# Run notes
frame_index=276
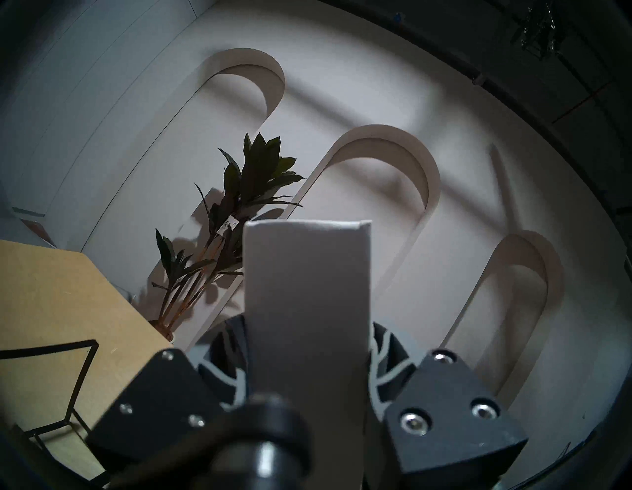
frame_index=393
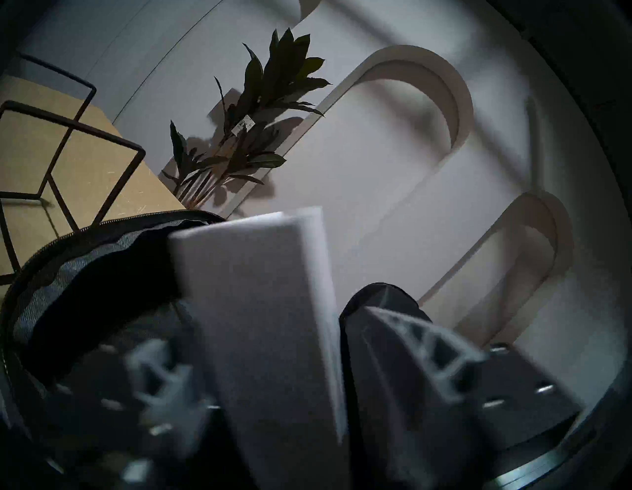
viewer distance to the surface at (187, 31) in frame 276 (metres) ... 1.7
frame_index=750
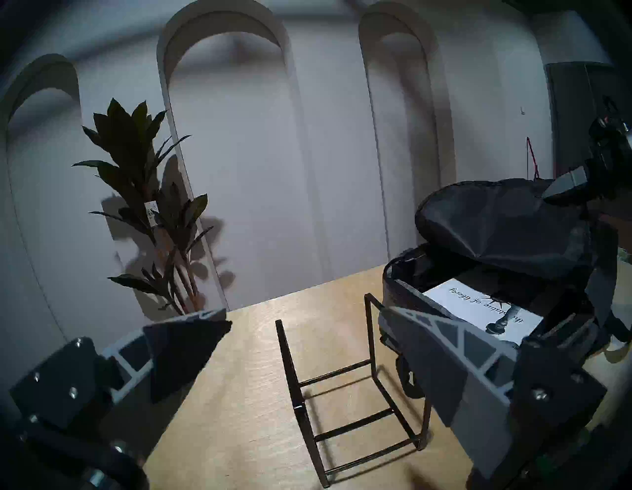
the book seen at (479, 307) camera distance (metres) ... 0.3
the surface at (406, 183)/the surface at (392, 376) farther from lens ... surface at (406, 183)
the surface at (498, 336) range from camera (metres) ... 0.3
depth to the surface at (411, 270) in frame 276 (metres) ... 1.5
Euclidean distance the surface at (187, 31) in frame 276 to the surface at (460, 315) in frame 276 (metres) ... 3.2
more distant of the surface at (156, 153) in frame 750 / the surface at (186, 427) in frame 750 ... surface at (156, 153) in frame 750
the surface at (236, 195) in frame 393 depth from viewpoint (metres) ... 1.5
